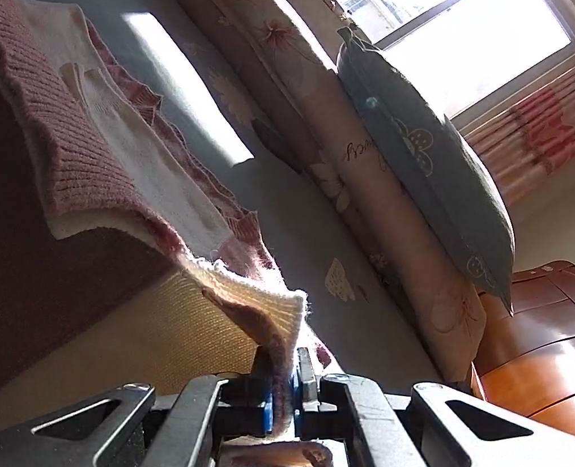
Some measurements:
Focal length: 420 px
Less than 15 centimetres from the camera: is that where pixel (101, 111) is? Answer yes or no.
No.
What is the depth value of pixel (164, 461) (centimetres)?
I'd say 6.2 centimetres.
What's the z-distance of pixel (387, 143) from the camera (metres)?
About 0.905 metres.
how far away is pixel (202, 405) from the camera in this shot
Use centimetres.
Roughly 8.3 centimetres.
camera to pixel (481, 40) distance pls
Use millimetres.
Close to 2313 millimetres.
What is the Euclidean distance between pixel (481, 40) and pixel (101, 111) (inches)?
That's roughly 105.4 inches.
